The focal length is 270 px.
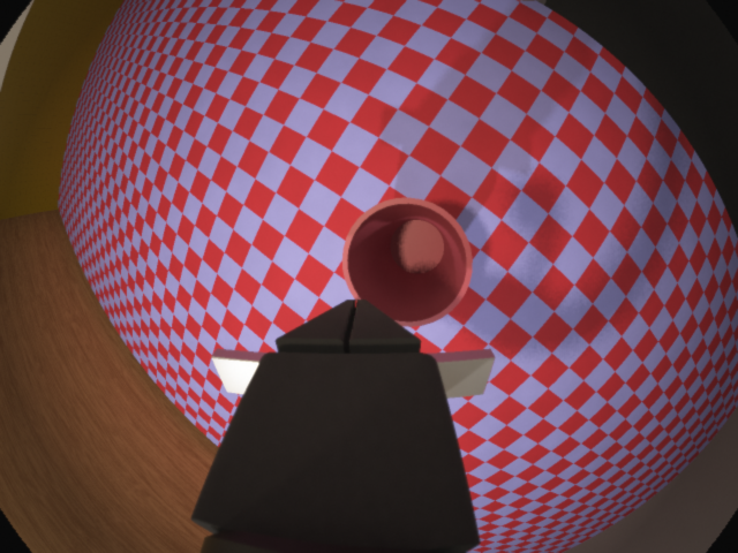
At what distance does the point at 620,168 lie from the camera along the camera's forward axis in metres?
0.146

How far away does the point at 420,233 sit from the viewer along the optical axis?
20.2 centimetres

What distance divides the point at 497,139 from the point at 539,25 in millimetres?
135

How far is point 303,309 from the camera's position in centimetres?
24.9

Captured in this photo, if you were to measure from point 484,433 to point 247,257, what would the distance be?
0.306m

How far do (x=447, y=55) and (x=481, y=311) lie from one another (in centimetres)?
21.6

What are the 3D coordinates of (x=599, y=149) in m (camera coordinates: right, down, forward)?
(0.190, -0.105, 0.149)

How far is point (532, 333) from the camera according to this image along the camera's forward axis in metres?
0.200

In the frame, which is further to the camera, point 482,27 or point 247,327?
point 247,327

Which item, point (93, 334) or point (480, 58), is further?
point (93, 334)

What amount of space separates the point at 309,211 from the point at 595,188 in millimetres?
246

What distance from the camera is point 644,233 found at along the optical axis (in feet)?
0.493

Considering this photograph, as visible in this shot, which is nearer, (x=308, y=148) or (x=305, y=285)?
(x=308, y=148)

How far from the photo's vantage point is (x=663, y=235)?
14.2 centimetres

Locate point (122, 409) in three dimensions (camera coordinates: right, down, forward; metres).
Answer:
(-0.460, 0.249, 0.312)

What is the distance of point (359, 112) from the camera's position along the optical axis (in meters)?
0.194

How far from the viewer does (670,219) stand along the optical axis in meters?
0.136
